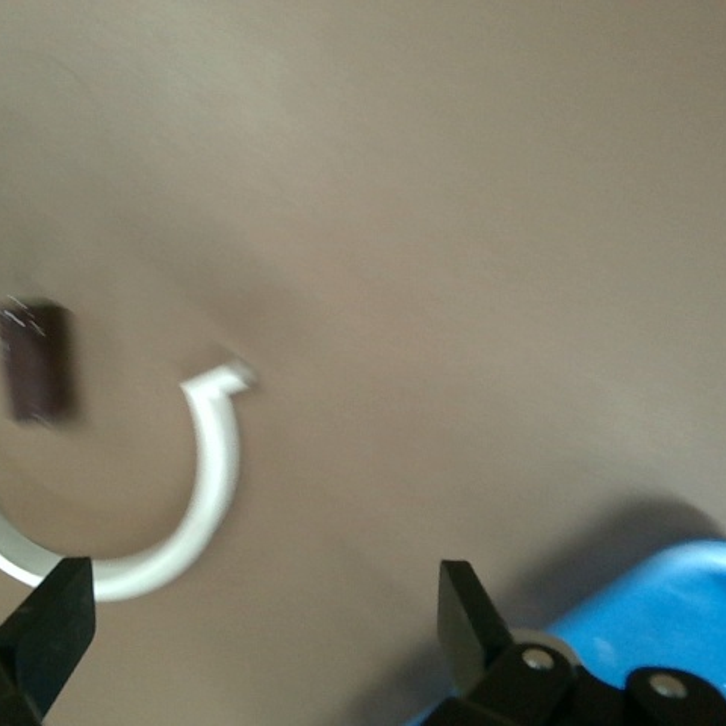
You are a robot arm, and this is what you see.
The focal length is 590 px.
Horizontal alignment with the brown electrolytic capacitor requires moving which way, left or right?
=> left
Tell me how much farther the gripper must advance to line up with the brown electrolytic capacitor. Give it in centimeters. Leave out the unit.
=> 14
